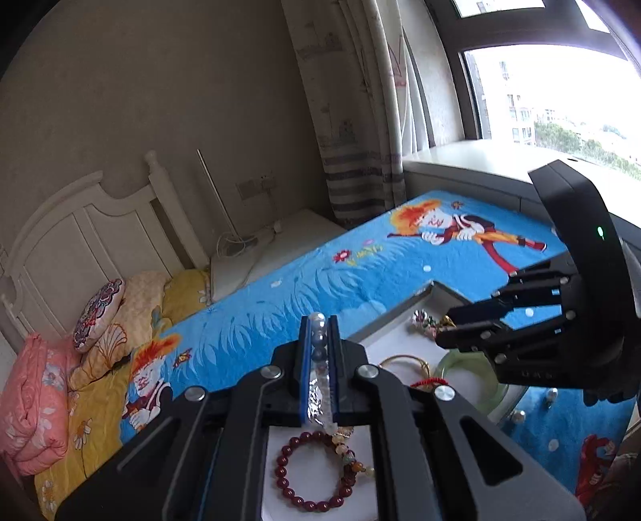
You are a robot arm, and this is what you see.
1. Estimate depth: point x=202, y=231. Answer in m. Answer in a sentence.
Along the camera's viewing axis, point x=202, y=231 is 1.028 m out.
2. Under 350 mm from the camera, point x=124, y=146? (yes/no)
no
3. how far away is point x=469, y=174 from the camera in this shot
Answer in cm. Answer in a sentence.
Looking through the camera, point x=469, y=174 is about 48.4 cm away.
